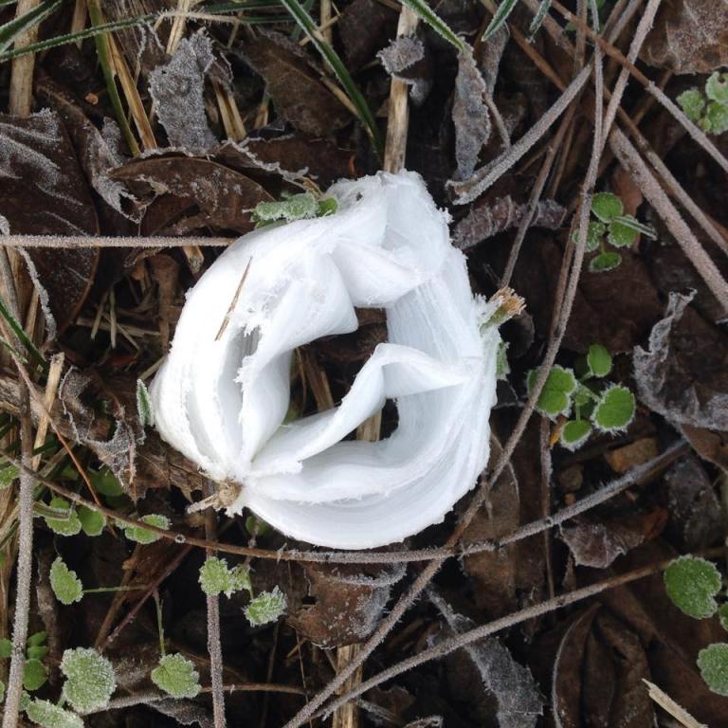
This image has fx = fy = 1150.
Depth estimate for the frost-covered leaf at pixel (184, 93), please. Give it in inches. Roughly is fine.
approximately 11 inches
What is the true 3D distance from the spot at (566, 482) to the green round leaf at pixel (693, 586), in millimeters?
approximately 41 millimeters
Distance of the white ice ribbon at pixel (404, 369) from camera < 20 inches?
yes
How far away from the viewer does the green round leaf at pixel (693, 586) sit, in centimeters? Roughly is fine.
approximately 29 centimeters
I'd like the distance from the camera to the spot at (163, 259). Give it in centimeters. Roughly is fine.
approximately 29 centimeters
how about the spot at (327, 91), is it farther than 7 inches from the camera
yes
